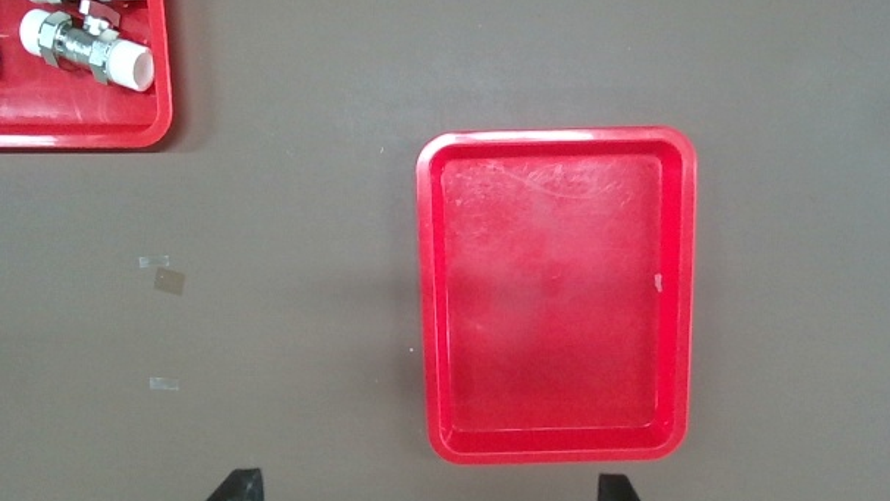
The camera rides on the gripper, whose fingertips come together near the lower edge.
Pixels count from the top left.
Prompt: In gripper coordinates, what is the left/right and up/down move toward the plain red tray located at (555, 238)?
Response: 9.7 centimetres right / 5.2 centimetres up.

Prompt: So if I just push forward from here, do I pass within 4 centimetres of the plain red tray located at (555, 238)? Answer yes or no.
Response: No.

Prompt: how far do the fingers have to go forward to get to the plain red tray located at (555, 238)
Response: 41.5 centimetres.

